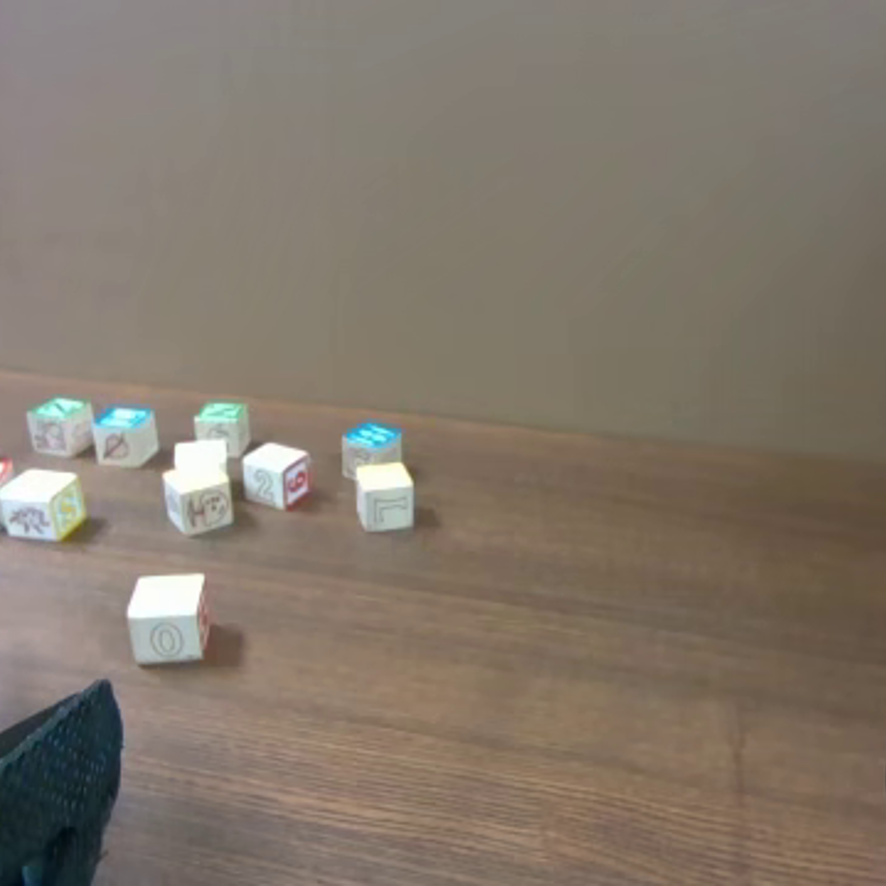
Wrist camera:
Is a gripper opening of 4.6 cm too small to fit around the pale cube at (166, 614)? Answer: no
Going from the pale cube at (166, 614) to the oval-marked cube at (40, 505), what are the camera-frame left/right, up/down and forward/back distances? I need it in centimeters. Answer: 10.8 cm left; 4.2 cm up; 8.7 cm forward
